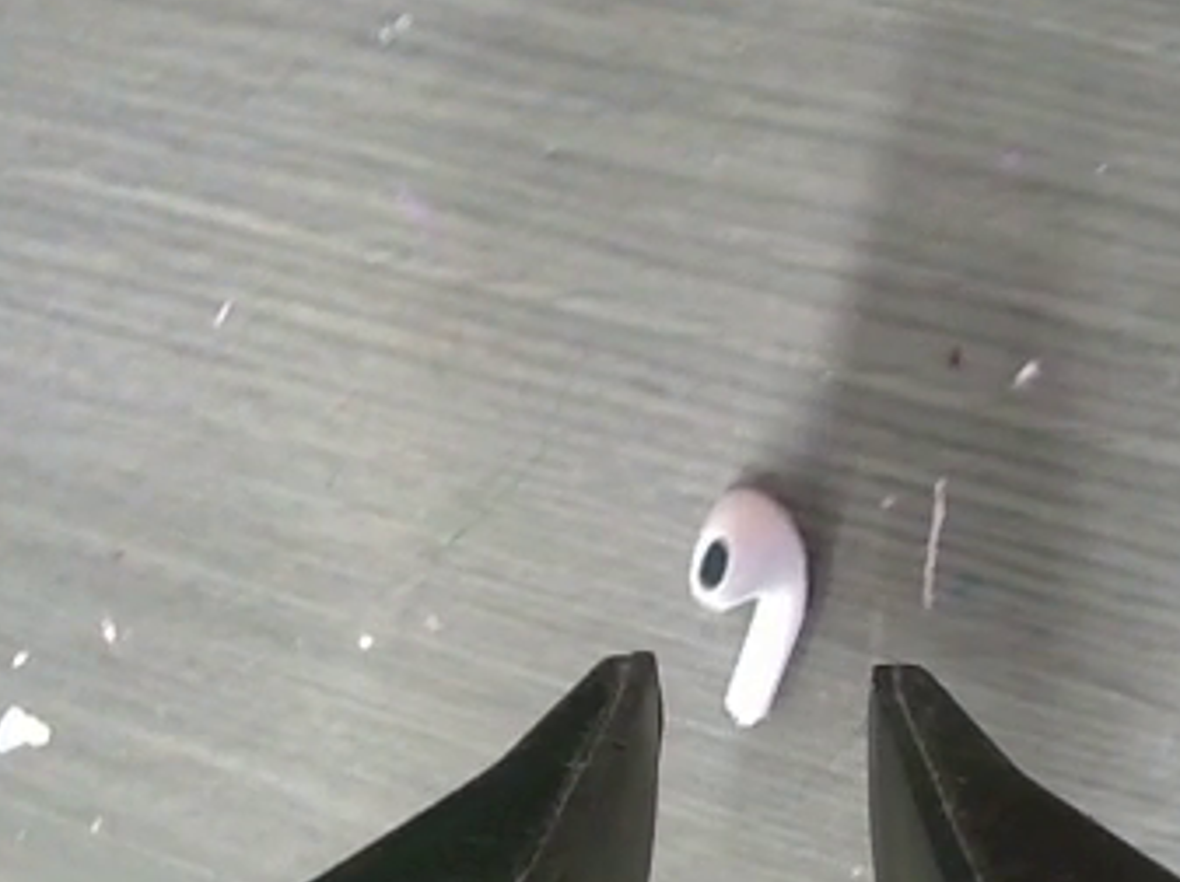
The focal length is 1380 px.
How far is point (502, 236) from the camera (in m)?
0.182
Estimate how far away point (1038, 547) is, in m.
0.175
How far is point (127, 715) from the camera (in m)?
0.216
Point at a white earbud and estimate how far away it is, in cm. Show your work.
Pixel: (747, 561)
Opposite edges: (705, 607), (807, 607)
Apparent size = 807 - 705 = 102 px
Actual size ≈ 1.4 cm
Depth = focal length × actual size / apparent size = 1380 × 1.4 / 102 = 18.9 cm
